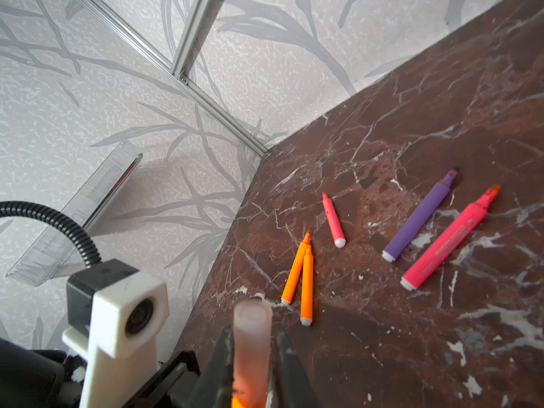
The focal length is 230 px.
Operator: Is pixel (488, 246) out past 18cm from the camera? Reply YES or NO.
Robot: YES.
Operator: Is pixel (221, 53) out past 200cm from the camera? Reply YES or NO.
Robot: NO.
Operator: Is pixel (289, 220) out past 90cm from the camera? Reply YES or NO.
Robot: NO.
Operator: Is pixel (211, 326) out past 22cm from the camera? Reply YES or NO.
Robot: YES.
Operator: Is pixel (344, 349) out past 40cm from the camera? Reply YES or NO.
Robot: NO.
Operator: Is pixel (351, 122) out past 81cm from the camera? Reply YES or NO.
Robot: NO.
